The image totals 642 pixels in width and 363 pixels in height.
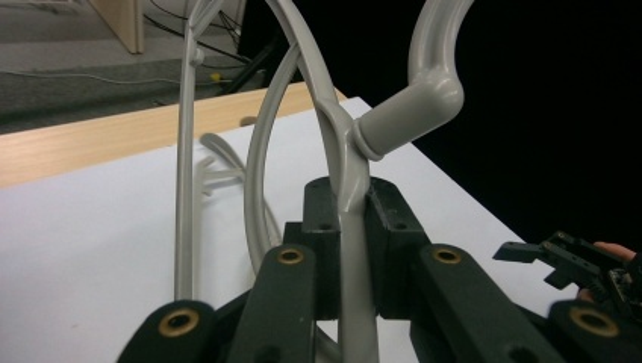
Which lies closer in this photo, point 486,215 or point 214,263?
point 214,263

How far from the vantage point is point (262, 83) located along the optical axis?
1668mm

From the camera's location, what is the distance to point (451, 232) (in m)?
0.505

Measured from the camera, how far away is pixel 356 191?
10.6 cm

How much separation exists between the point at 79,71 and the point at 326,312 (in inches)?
68.60

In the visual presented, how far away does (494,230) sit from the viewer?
1.779ft

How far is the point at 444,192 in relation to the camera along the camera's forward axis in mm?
565

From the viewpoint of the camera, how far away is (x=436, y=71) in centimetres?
8.7

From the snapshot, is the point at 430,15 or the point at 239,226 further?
the point at 239,226

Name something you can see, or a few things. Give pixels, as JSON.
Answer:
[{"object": "pale grey plastic clothes hanger", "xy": [349, 161]}]

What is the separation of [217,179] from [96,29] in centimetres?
172.8

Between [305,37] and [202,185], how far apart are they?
0.948 ft

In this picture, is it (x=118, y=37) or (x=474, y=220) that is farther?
(x=118, y=37)

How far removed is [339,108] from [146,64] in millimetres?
1769

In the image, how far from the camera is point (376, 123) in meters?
0.101

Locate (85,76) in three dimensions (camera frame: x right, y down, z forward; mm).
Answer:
(-1003, -451, 1387)

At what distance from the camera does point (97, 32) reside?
160.6 cm

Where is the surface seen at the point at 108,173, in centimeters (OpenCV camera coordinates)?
(-24.0, -1.0, 36.7)
